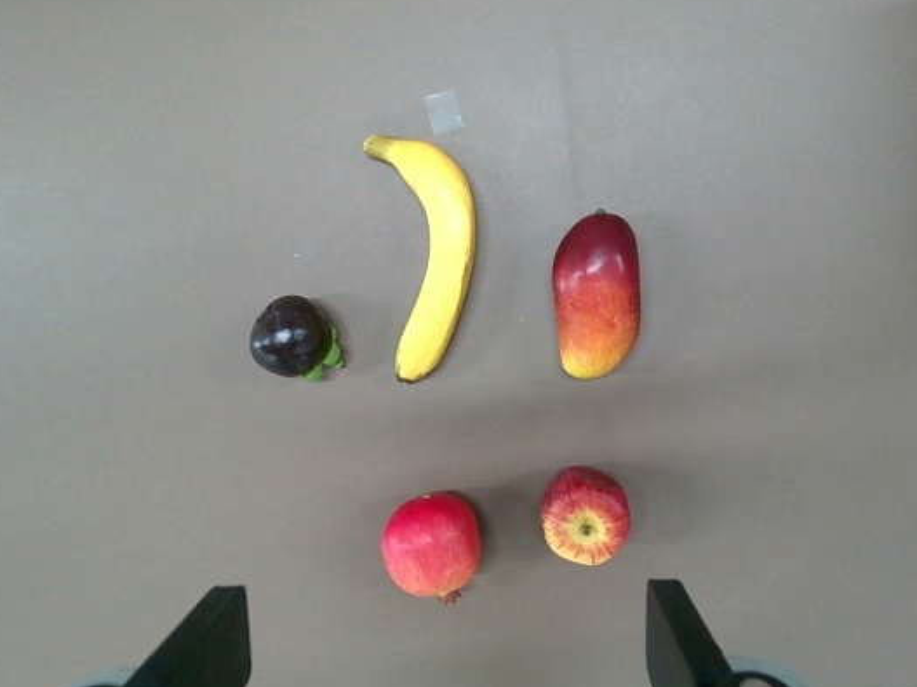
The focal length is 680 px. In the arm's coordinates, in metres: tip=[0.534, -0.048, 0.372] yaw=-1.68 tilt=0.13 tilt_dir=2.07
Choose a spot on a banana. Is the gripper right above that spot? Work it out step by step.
Banana: pixel (437, 249)
Where the gripper would land: (531, 344)
Gap right in the image ≈ -0.067 m
Gap up in the image ≈ 0.076 m
Image right, in the arm's axes = (cos(yaw), sin(yaw)) = (cos(-1.68), sin(-1.68)) = (-0.109, -0.994)
Image up, in the arm's axes = (-sin(yaw), cos(yaw)) = (0.994, -0.109)
Move = gap right * image right + gap up * image up = -0.067 * (-0.109, -0.994) + 0.076 * (0.994, -0.109) = (0.083, 0.058) m
New position = tip + move = (0.534, -0.048) + (0.083, 0.058) = (0.617, 0.010) m
Length of the move = sqrt(0.083^2 + 0.058^2) = 0.101 m
Lined up (within 0.02 m)? 0.101 >= 0.02, so no
